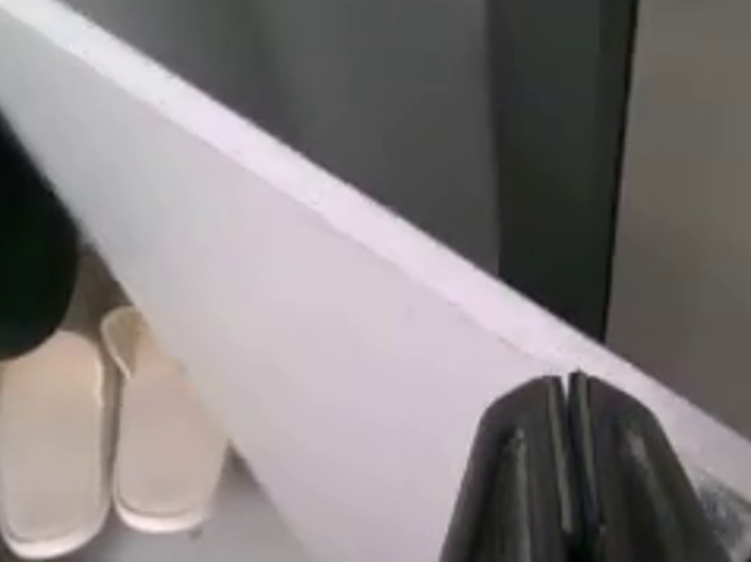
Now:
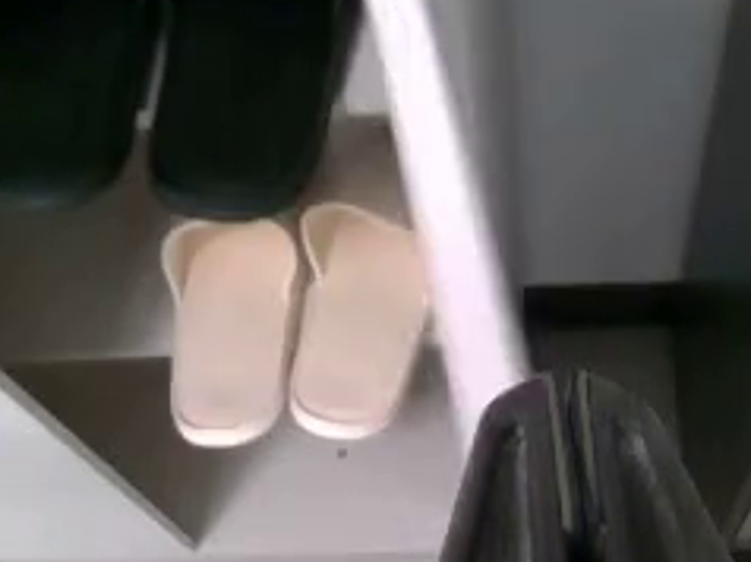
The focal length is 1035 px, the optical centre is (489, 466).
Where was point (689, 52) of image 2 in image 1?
[460, 112]
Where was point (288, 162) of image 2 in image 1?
[43, 296]
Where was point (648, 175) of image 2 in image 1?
[452, 225]
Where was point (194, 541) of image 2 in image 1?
out of view
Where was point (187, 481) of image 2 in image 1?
out of view
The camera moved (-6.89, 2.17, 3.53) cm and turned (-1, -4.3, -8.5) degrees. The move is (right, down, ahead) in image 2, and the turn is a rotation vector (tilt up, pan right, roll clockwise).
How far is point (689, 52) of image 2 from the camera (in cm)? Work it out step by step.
Match in image 1: (460, 112)
Lens distortion: small
Corrected for the turn = (460, 112) rotated by (1, 4.3, 8.5) degrees = (592, 96)
Disparity in x = 592 − 689 = -97 px
Pixels from centre = 592 − 489 = 103 px
Depth = (focal length × move right − pixels from centre × move ahead) / disparity = (1035 × (-6.89) − 103 × 3.53) / (-97) = (-7131.15 − 363.59) / (-97) = -7494.74 / (-97) = 77.3 cm
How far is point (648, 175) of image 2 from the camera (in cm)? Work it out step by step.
Match in image 1: (452, 225)
Lens distortion: small
Corrected for the turn = (452, 225) rotated by (1, 4.3, 8.5) degrees = (567, 209)
Disparity in x = 567 − 648 = -81 px
Pixels from centre = 567 − 489 = 78 px
Depth = (focal length × move right − pixels from centre × move ahead) / disparity = (1035 × (-6.89) − 78 × 3.53) / (-81) = (-7131.15 − 275.34) / (-81) = -7406.49 / (-81) = 91.4 cm
